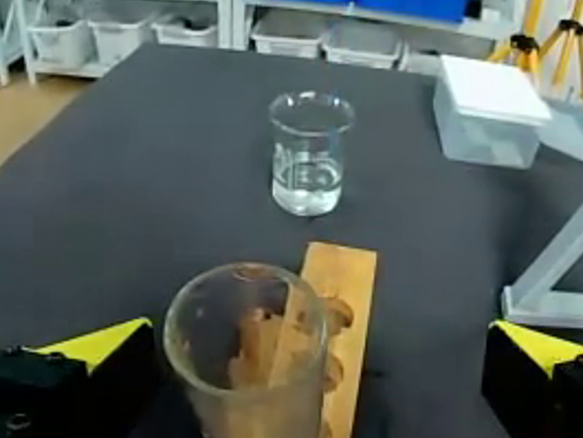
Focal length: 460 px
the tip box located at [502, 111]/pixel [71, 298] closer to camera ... pixel [71, 298]
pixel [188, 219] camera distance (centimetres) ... 37
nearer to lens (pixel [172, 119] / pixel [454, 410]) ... pixel [454, 410]
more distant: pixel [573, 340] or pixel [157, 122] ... pixel [157, 122]
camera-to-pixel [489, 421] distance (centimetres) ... 25
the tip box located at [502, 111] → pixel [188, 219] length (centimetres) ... 31
